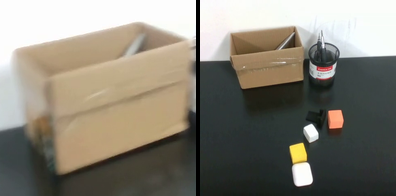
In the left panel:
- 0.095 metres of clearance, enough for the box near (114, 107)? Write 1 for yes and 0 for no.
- 0
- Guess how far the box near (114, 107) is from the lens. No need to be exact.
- The box near (114, 107) sits about 0.49 metres away.
